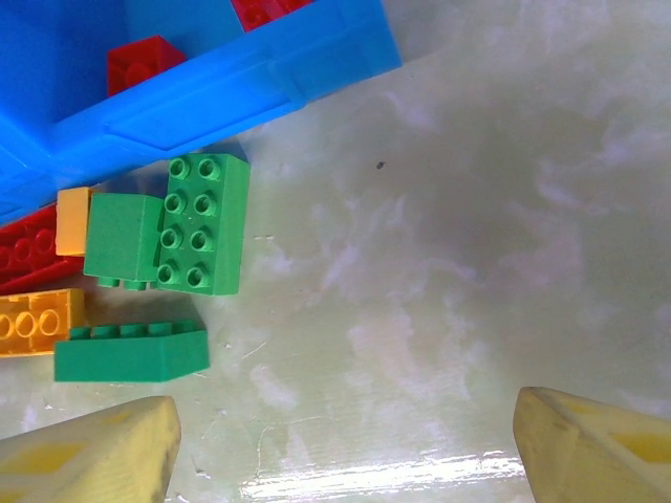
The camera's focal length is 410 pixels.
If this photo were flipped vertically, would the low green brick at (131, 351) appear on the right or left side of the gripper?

left

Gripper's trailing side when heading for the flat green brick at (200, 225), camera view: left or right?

right

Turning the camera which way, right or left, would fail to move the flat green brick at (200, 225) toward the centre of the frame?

right

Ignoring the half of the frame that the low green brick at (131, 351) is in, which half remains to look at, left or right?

right

